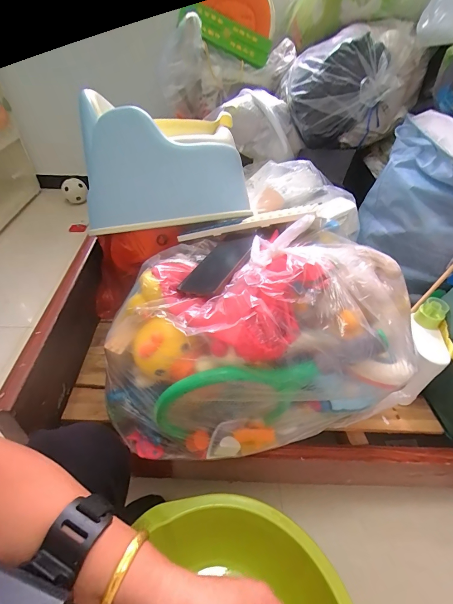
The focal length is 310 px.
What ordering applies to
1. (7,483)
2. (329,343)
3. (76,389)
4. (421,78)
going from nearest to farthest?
(7,483) → (329,343) → (76,389) → (421,78)

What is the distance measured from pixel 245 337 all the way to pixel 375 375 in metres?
0.19

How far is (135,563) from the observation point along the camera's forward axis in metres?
0.23

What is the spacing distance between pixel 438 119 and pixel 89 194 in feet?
4.82

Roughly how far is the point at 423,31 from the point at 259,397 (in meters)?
1.03

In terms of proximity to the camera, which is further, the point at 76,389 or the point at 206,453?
the point at 76,389

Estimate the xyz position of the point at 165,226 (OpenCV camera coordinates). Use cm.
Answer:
(-11.8, -14.6, 59.0)

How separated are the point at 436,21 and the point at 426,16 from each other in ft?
0.12

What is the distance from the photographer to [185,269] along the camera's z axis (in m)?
0.51

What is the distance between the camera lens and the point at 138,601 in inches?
8.37

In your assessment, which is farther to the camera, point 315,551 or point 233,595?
point 315,551

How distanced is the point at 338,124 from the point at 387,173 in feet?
0.85

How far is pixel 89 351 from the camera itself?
68.4 cm

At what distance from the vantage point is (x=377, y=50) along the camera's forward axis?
2.687 ft

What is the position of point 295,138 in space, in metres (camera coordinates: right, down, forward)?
(0.221, -0.528, 0.990)

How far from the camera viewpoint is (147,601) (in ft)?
0.69

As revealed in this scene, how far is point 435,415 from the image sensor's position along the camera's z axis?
63.4cm

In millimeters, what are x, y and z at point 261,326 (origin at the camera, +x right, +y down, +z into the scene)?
(42, 29, 369)

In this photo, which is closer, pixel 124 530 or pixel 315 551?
pixel 124 530

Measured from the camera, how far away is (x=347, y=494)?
733mm

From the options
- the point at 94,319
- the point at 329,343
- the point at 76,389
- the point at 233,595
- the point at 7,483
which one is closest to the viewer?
the point at 233,595

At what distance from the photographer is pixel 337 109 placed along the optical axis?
88.8 centimetres

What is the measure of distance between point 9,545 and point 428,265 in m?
0.87
